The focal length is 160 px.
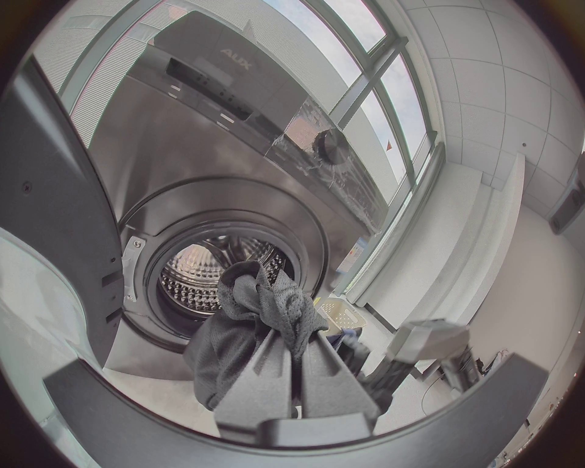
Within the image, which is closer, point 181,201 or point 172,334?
point 181,201

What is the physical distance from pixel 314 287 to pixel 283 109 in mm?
393

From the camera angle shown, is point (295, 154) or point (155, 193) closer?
point (155, 193)

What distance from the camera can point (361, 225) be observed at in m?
0.370

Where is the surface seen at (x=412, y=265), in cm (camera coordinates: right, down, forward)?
(168.1, 46.1, 188.1)

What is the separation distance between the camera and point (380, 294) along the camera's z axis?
2.069m

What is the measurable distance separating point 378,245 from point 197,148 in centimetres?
226.5

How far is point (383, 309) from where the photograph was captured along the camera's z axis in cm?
198.6

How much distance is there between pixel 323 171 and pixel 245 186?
0.124 m

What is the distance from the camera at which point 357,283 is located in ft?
6.723

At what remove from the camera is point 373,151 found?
133.6cm

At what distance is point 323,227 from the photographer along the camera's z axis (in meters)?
0.314

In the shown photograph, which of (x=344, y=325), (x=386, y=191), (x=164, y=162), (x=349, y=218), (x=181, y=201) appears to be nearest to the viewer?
(x=164, y=162)

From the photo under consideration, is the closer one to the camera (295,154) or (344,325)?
(295,154)

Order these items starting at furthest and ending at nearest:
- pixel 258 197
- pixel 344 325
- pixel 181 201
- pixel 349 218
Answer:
pixel 344 325
pixel 349 218
pixel 258 197
pixel 181 201

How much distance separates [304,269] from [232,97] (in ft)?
1.109

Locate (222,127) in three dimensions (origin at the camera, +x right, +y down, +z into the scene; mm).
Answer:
(-83, -125, 156)

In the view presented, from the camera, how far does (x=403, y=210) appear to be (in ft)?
6.300

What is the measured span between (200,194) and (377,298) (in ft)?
8.386

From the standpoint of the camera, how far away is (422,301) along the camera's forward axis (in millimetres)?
1757

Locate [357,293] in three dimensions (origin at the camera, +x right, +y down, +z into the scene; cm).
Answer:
(89.7, 83.3, 201.8)

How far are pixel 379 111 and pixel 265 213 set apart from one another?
5.414 feet

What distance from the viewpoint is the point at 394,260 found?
205.3cm
